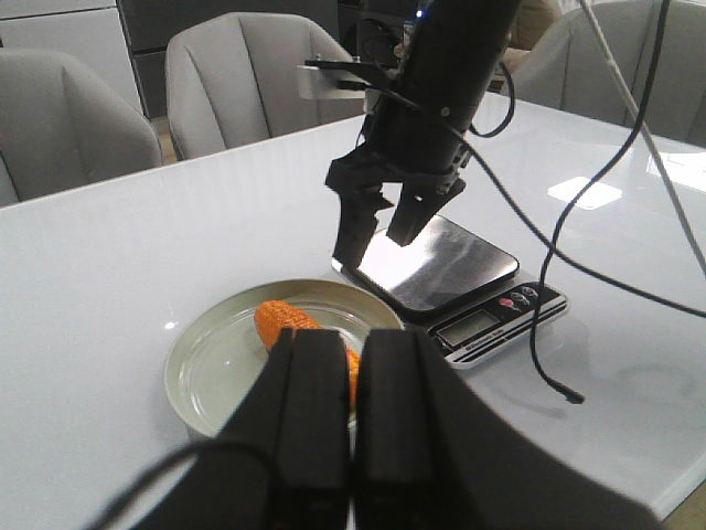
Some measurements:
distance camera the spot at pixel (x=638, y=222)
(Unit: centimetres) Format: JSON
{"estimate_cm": 64.8}
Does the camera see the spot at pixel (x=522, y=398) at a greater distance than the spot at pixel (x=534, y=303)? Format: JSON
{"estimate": false}
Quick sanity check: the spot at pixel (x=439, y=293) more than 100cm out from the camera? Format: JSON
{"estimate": false}
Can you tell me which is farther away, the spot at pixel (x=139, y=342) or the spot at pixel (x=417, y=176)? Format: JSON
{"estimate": "spot at pixel (x=139, y=342)"}
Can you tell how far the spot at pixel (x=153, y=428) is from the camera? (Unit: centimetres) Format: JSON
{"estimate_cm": 41.5}
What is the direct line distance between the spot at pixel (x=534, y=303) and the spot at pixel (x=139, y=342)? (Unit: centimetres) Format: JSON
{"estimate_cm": 36.4}
